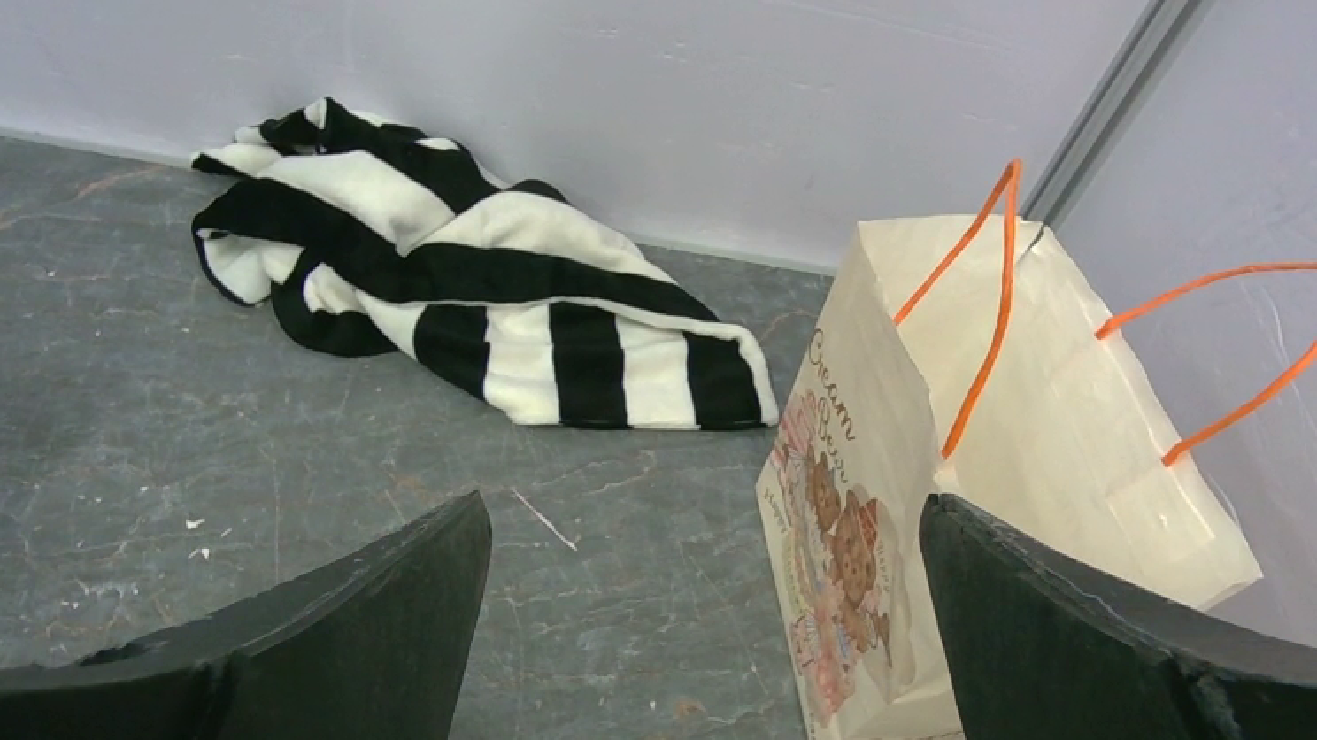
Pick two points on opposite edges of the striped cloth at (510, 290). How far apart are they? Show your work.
Real size: about 46.0 cm
Edge pixels: (229, 189), (770, 385)
Size in pixels = sqrt((770 - 229)^2 + (385 - 189)^2) = 575 px
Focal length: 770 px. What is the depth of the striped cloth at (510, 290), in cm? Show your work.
Depth = focal length * real size / size in pixels = 770 * 46.0 / 575 = 61.6 cm
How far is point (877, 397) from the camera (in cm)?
37.1
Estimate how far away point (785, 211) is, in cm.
74.7
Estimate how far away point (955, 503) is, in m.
0.13
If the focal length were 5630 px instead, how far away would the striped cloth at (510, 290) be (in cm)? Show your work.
Depth = focal length * real size / size in pixels = 5630 * 46.0 / 575 = 450.4 cm
